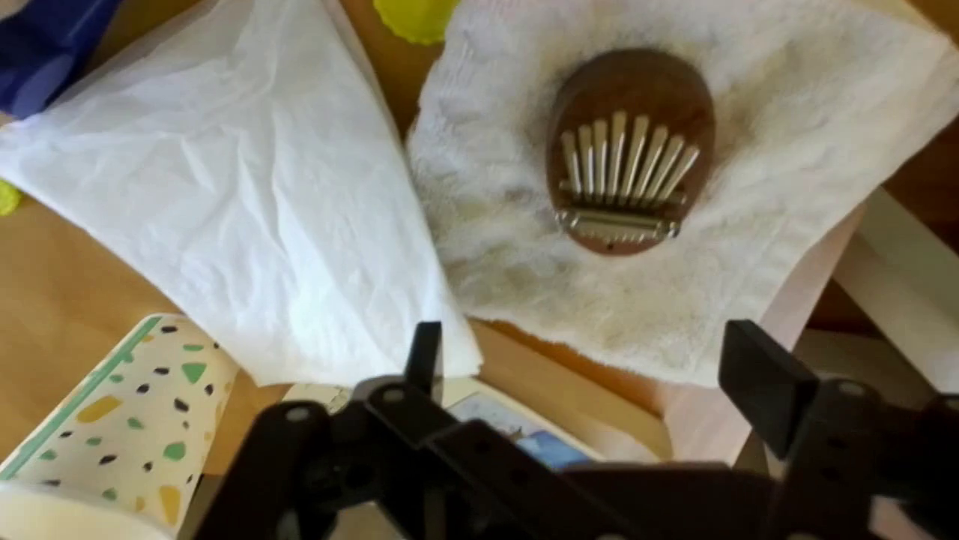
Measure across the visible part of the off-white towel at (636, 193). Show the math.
Real size: about 15.5 cm
Opposite edges: (419, 193), (869, 193)
Size in the image = 869 - 419 = 450 px
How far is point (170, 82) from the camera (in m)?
0.197
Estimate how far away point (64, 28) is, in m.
0.177
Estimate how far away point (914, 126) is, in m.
0.170
